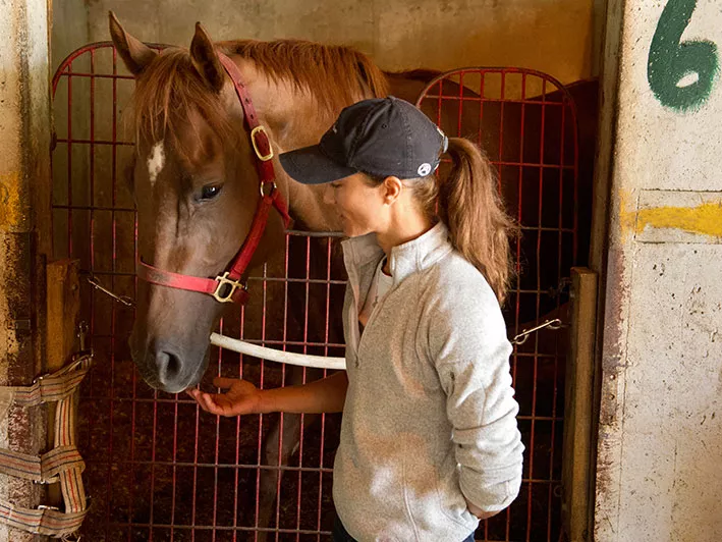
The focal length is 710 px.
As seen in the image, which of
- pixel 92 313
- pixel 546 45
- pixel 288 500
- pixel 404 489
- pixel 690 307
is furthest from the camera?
pixel 546 45

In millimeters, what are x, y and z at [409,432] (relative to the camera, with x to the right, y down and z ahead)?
(98, 323, 1411)

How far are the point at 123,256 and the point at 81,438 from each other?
1550mm

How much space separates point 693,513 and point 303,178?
1843mm

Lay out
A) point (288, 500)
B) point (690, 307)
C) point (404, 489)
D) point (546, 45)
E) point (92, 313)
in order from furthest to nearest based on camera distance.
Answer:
point (546, 45)
point (288, 500)
point (92, 313)
point (690, 307)
point (404, 489)

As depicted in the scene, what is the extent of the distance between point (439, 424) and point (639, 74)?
144 cm

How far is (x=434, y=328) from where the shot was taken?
133 centimetres

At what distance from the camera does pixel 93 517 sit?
329cm

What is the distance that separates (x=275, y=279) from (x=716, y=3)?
1.73 meters

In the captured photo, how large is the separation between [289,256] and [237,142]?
113 centimetres

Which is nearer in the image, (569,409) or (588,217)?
(569,409)

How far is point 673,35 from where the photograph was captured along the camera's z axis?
221 centimetres

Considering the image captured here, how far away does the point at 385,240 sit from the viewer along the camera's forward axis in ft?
4.91

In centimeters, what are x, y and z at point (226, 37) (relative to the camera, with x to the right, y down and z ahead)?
(-95, -165, 498)

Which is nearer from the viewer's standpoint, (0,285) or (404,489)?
(404,489)

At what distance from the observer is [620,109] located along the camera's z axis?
2267 millimetres

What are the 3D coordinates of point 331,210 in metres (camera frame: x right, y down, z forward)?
(-0.11, -0.22, 2.60)

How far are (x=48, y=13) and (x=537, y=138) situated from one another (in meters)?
2.19

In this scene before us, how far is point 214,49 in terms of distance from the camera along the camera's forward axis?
2.07m

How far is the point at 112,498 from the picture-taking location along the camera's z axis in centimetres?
352

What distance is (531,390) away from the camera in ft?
12.7

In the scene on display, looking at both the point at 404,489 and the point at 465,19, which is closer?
the point at 404,489

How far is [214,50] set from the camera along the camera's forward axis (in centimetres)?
206
